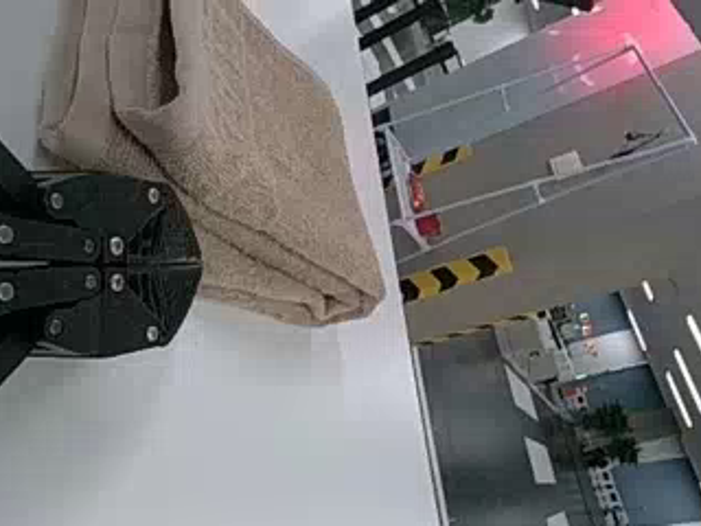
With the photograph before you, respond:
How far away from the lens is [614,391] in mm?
12575

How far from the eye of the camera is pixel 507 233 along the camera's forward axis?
7.021ft

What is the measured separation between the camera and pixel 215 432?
8.71 inches

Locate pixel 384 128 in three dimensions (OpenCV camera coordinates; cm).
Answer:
(16.1, -63.6, 224.1)

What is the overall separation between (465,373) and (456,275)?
2.36 metres

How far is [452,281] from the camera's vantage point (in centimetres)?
221.4

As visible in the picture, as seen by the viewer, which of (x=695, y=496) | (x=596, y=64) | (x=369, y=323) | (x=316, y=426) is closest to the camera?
(x=316, y=426)

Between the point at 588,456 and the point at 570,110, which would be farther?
the point at 588,456

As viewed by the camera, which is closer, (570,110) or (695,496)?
(570,110)

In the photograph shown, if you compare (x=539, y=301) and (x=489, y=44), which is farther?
(x=489, y=44)

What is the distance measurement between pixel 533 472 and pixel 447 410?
125.55 inches

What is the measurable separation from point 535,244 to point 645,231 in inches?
18.26

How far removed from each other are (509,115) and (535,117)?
12.7 centimetres

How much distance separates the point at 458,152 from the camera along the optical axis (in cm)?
245.3

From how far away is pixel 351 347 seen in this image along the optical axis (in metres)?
0.37

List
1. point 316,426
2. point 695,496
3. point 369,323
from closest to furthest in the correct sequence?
point 316,426 → point 369,323 → point 695,496

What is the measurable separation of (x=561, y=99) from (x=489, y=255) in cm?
87.1

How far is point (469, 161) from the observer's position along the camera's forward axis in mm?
2399

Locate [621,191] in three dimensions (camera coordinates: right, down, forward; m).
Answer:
(1.135, -0.298, 1.960)

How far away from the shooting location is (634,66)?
2.19 meters

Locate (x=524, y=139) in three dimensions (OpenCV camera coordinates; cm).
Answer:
(85.1, -60.5, 229.9)

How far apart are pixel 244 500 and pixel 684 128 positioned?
6.811 ft

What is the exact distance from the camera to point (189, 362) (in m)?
0.22
